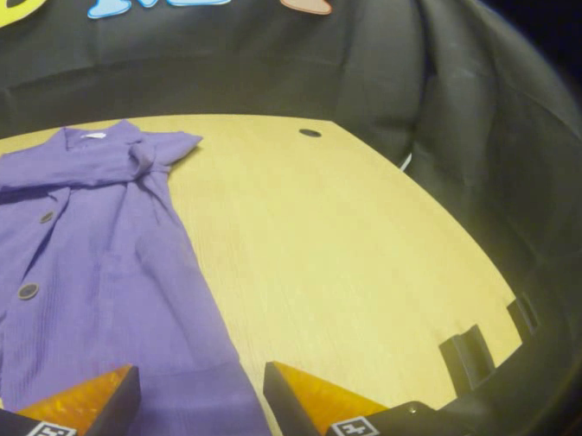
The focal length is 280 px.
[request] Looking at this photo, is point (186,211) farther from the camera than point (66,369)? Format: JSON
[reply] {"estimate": true}
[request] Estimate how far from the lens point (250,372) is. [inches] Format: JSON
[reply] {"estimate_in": 6.8}
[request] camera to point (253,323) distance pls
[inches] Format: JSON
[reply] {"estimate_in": 8.2}
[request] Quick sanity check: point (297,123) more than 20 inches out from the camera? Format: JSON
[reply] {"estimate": true}
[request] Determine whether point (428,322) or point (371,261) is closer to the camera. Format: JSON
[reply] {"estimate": "point (428,322)"}
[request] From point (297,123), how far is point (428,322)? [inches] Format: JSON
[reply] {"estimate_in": 24.0}
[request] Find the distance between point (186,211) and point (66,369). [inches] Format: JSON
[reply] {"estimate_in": 9.3}
